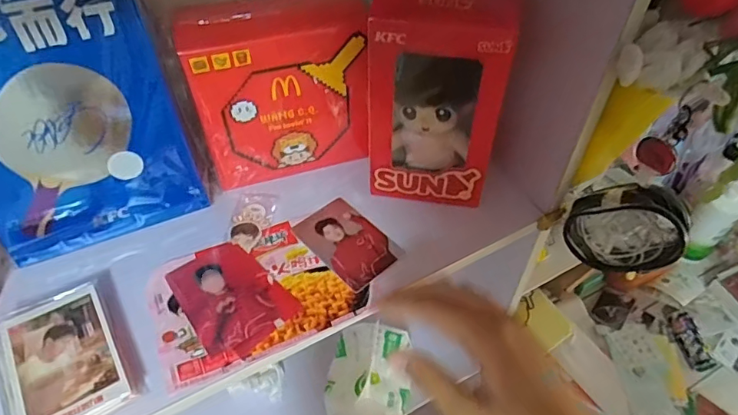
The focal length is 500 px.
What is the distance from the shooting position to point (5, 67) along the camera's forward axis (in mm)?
339

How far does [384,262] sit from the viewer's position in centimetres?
43.2

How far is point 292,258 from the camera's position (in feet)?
1.422

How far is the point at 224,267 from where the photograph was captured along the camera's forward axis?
42.6cm

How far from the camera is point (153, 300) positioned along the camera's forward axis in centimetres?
40.8

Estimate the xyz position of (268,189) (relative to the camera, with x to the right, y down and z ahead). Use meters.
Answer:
(-0.096, -0.017, 0.484)

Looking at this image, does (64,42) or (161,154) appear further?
(161,154)

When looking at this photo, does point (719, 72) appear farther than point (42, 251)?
No

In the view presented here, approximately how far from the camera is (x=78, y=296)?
1.274ft

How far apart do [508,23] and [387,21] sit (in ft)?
0.274

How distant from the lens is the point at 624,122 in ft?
1.223

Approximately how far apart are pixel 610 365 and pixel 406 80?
1.877 feet

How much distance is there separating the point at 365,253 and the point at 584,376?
0.529 meters

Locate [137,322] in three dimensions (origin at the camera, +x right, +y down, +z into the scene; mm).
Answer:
(-179, 89, 395)

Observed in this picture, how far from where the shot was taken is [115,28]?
0.354 m

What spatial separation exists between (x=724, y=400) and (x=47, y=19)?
1031 mm

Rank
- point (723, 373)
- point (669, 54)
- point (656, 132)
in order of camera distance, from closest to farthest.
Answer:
point (669, 54) < point (656, 132) < point (723, 373)

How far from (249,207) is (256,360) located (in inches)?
5.84

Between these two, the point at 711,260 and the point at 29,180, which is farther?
the point at 711,260

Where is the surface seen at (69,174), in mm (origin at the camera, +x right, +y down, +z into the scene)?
(-231, -26, 396)

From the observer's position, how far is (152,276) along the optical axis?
1.388 feet

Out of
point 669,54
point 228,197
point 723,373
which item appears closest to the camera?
point 669,54

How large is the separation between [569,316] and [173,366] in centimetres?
66.8
